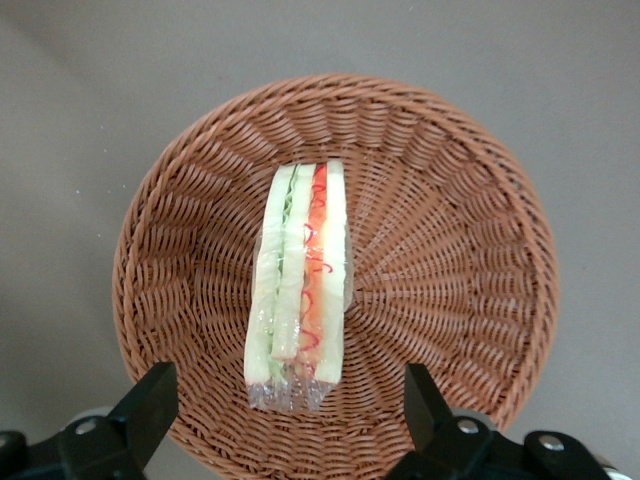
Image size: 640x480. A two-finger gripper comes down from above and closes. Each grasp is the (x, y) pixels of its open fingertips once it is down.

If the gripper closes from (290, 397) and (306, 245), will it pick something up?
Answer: No

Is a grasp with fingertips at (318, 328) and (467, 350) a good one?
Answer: No

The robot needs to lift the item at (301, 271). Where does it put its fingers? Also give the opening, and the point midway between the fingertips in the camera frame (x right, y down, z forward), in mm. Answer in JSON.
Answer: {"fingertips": [[236, 296], [360, 302]], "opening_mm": 67, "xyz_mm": [-13, 30, 210]}

